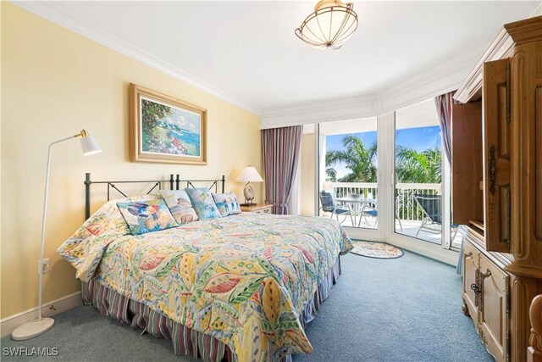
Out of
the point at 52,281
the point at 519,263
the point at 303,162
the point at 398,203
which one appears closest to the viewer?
the point at 519,263

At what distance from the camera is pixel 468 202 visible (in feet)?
5.94

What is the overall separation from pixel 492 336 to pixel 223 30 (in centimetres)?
312

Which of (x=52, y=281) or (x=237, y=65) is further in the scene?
(x=237, y=65)

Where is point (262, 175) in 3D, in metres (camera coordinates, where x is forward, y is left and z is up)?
(5.07, 0.18, 0.11)

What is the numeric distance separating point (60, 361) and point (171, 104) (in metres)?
2.64

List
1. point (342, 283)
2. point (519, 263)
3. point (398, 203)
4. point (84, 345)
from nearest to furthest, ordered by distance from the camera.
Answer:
1. point (519, 263)
2. point (84, 345)
3. point (342, 283)
4. point (398, 203)

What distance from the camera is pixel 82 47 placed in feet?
7.16

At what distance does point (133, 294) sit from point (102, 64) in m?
2.24

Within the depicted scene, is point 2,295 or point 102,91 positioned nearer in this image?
point 2,295

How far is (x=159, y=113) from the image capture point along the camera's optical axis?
9.33ft

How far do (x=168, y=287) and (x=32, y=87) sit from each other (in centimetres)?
198

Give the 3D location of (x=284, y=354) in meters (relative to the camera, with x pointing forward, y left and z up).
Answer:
(1.18, -0.07, -0.89)

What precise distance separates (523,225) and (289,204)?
155 inches

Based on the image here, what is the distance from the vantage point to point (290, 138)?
4.73 m

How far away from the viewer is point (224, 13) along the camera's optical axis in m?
2.00

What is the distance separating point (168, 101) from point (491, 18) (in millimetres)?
3483

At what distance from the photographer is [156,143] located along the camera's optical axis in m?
2.82

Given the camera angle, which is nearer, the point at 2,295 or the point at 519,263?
the point at 519,263

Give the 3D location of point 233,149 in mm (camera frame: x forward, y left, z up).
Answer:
(4223, 695, 578)

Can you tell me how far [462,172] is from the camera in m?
1.83

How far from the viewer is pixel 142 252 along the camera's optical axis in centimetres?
170

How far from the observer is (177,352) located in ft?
4.99
